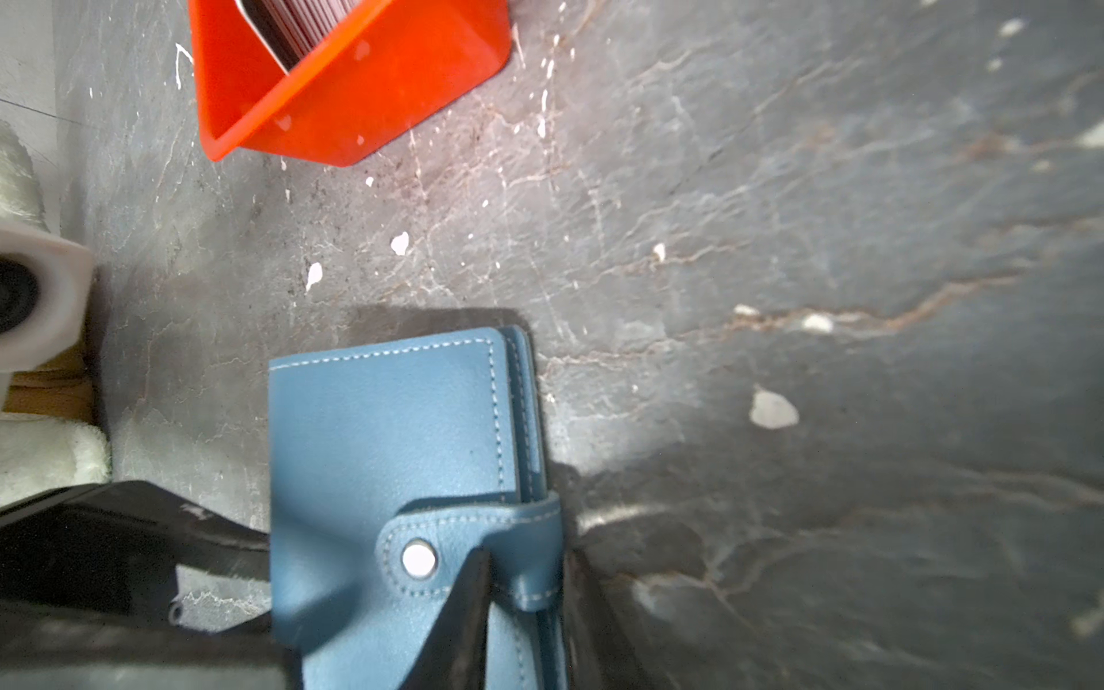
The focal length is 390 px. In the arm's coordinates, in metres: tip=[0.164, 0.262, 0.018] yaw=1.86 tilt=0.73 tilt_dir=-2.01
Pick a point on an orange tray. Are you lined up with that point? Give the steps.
Orange tray: at (408, 53)
Where the gripper would land if lowered straight down: (524, 566)
Gap right in the picture ≈ -0.019 m
Gap up in the picture ≈ 0.113 m
Picture right, in the arm's axes = (cos(yaw), sin(yaw)) = (cos(1.86), sin(1.86)) = (-0.285, 0.958)
Picture up, in the arm's axes = (-sin(yaw), cos(yaw)) = (-0.958, -0.285)
Move = gap right × picture right + gap up × picture up = -0.019 × (-0.285, 0.958) + 0.113 × (-0.958, -0.285) = (-0.103, -0.050) m
Goal = tip + move = (0.164, 0.262) + (-0.103, -0.050) = (0.061, 0.212) m
Length of the move = √((-0.103)² + (-0.050)²) = 0.114 m
Lined up (within 0.02 m)? 0.114 ≥ 0.02, so no
